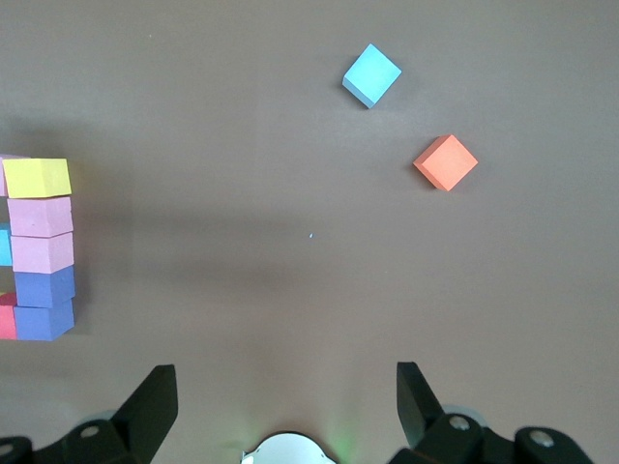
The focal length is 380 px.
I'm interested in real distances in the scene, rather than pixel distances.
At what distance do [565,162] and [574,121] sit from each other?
0.066m

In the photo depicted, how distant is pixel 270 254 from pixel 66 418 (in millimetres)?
534

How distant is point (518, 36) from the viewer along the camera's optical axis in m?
0.575

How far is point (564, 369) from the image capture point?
68.2cm

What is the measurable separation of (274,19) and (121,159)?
1.117 feet

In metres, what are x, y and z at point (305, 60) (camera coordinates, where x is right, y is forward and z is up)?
(-0.011, 0.591, 0.275)

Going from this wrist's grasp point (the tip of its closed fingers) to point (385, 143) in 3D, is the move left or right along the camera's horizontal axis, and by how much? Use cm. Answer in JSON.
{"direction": "right", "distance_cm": 13.1}

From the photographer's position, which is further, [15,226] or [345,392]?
[345,392]

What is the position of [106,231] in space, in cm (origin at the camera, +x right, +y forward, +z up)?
(-36.1, 65.5, 0.4)

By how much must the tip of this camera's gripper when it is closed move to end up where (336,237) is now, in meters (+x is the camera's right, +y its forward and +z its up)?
(0.053, 0.483, 0.053)

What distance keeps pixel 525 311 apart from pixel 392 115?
0.420 meters

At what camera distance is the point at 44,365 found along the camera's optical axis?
2.335 feet

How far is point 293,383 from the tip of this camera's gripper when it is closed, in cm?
58.4

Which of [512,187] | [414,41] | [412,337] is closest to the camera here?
[414,41]

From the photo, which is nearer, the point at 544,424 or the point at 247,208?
the point at 247,208

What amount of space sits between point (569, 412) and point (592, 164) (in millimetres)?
460

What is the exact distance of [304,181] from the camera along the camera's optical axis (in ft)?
2.064

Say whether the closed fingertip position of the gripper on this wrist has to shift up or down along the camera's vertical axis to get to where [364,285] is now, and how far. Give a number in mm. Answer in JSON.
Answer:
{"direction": "down", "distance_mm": 32}

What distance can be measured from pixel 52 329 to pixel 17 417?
0.264 meters

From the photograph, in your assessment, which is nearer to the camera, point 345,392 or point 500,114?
point 500,114

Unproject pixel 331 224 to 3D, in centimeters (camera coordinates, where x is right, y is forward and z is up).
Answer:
(3.3, 64.2, 1.5)

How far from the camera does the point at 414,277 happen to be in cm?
65.6

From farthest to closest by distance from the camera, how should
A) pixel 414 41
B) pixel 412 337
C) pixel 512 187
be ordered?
pixel 412 337
pixel 512 187
pixel 414 41

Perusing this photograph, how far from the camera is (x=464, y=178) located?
62.1cm

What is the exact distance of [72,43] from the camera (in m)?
0.595

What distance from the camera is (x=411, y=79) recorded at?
593 mm

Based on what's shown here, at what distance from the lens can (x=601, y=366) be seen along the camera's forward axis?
679 millimetres
